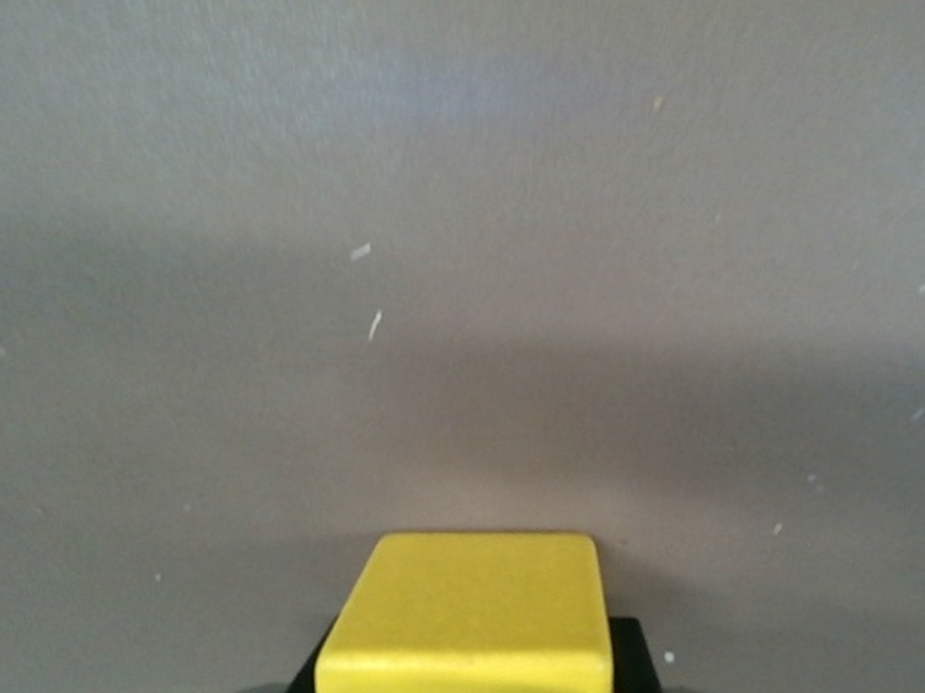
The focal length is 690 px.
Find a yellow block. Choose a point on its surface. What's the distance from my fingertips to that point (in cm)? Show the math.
Where the fingertips would meet: at (491, 654), depth ≈ 16.4 cm
Yellow block: at (464, 669), depth ≈ 11.5 cm
Ahead = object depth − fingertip depth = 11.5 − 16.4 = -4.9 cm
Right of the fingertips ≈ -0.1 cm
Down from the fingertips ≈ -1.5 cm
Distance = √(ahead² + right² + down²) = √((-4.9)² + (-0.1)² + (-1.5)²) = 5.1 cm
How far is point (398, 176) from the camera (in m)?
0.140
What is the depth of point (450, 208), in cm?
14.1
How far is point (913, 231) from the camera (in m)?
0.139
